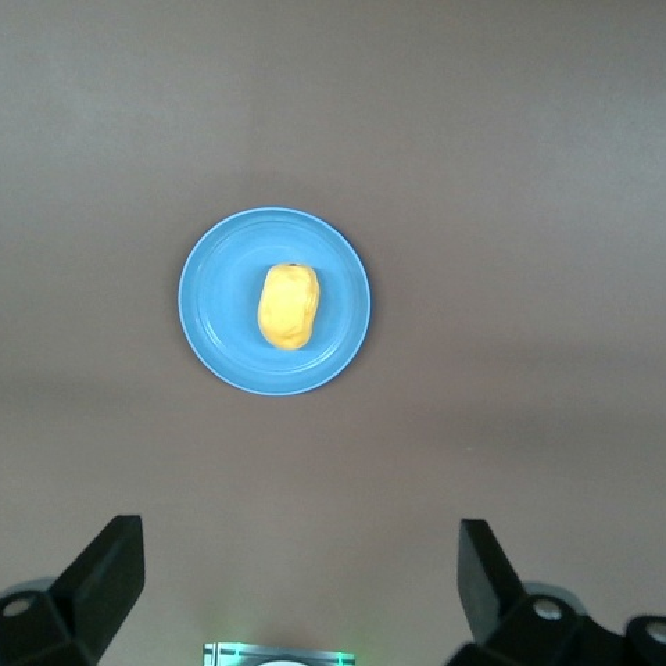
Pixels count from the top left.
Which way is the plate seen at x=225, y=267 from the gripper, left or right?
left
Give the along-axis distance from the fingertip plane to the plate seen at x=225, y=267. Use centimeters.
41.5 centimeters
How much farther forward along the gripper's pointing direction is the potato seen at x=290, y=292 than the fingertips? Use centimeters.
37.6 centimeters
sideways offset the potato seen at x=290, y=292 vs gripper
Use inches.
1.4 inches left
